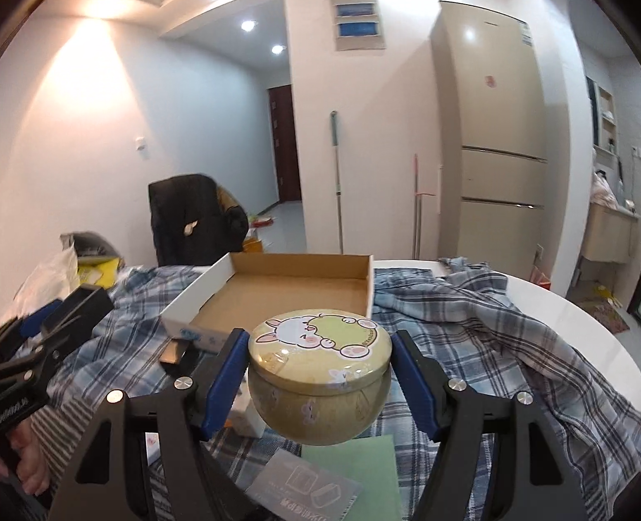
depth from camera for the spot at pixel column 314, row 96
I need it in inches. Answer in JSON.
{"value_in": 55.9}
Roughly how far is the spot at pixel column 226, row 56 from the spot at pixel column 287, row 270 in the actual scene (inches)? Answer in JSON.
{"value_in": 142.1}
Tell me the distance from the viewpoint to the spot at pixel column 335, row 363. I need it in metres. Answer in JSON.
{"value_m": 0.091}
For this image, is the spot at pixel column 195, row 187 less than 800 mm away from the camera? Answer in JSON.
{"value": false}
